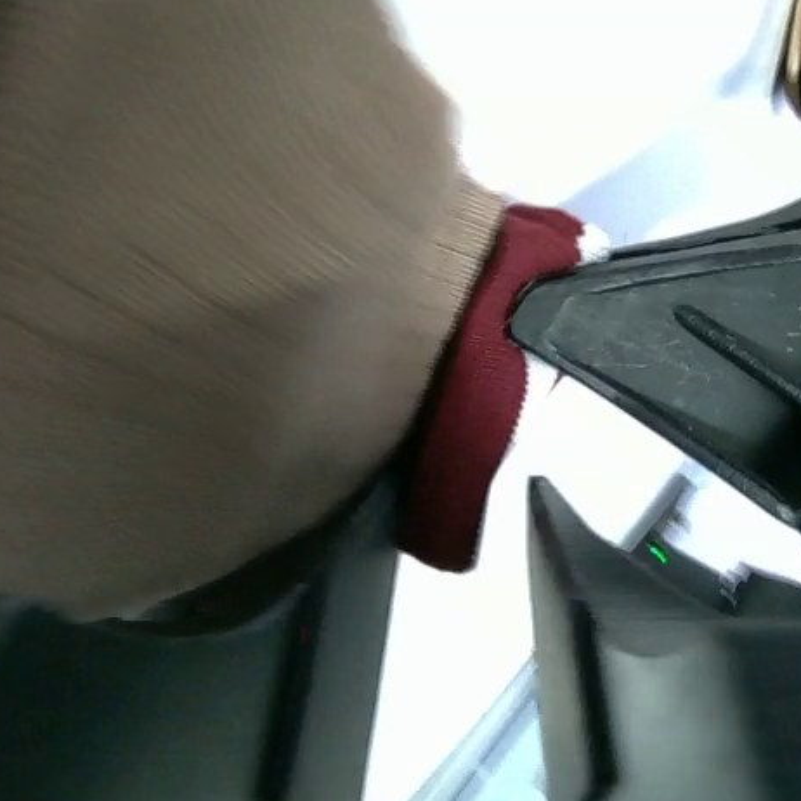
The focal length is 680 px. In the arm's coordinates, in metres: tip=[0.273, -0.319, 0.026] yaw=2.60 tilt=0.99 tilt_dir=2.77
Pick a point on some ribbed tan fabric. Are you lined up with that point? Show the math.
Ribbed tan fabric: pixel (215, 233)
Where the gripper would land if it went straight down: (461, 487)
Gap right in the picture ≈ -0.033 m
Gap up in the picture ≈ 0.072 m
Picture right, in the arm's axes = (cos(yaw), sin(yaw)) = (cos(2.60), sin(2.60)) = (-0.857, 0.516)
Picture up, in the arm's axes = (-sin(yaw), cos(yaw)) = (-0.516, -0.857)
Move = gap right * picture right + gap up * picture up = -0.033 * (-0.857, 0.516) + 0.072 * (-0.516, -0.857) = (-0.009, -0.079) m
Target = tip + move = (0.273, -0.319) + (-0.009, -0.079) = (0.264, -0.398) m
Distance to move = sqrt((-0.009)^2 + (-0.079)^2) = 0.080 m
Lined up (within 0.02 m)? 0.080 >= 0.02, so no
